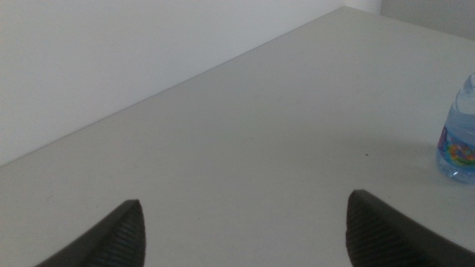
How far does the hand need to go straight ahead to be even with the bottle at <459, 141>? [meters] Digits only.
0.213
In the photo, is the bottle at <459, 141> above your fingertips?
yes
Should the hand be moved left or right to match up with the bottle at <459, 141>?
right
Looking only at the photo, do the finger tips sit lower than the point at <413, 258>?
no
